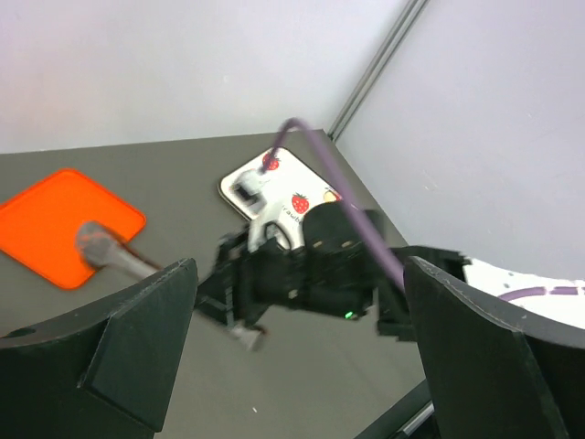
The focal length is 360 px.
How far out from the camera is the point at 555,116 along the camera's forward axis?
2.204 feet

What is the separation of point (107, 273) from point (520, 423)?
627 millimetres

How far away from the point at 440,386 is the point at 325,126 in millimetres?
1040

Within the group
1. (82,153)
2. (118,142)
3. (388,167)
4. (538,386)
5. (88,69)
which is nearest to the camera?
(538,386)

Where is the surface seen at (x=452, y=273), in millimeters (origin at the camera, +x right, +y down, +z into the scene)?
(143, 49, 327)

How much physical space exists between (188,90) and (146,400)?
2.371 ft

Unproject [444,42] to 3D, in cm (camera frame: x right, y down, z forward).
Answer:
(33.8, -40.6, 81.0)

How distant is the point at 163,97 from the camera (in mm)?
708

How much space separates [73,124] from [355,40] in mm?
641

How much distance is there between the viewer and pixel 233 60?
723 mm

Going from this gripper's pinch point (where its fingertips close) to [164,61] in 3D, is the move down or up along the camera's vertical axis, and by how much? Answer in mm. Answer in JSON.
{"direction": "up", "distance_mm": 308}

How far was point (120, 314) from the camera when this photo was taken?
3.46 inches

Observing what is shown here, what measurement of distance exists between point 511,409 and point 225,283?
11.96 inches

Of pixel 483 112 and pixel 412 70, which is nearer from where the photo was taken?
pixel 483 112

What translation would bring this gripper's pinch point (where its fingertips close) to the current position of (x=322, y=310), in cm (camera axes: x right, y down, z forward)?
(2.3, 6.6, 18.8)

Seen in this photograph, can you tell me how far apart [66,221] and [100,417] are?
63.0 centimetres

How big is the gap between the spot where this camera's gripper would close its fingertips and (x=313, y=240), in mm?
132

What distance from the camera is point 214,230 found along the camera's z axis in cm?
71.7

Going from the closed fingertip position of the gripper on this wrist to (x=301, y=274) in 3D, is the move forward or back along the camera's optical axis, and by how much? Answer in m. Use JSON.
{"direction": "forward", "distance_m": 0.191}

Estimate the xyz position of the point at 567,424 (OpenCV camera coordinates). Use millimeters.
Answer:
(47, 36, 62)

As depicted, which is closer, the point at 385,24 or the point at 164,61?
the point at 164,61

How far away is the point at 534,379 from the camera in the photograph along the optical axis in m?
0.07

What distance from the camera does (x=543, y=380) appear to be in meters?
0.06

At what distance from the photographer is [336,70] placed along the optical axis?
911 millimetres

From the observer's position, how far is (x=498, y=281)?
0.32 m

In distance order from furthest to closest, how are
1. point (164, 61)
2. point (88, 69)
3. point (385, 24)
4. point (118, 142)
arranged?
point (385, 24) > point (118, 142) > point (164, 61) > point (88, 69)

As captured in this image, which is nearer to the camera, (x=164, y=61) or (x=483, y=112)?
(x=164, y=61)
